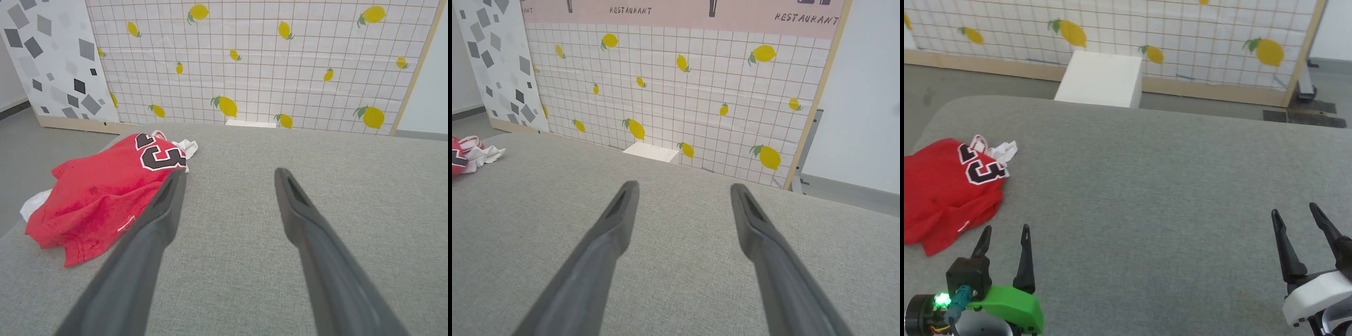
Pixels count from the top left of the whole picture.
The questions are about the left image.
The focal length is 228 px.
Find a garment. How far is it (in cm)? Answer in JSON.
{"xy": [106, 196], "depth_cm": 24.7}
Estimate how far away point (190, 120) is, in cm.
106.3
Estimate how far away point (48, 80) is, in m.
1.096
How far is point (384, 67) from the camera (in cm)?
78.2
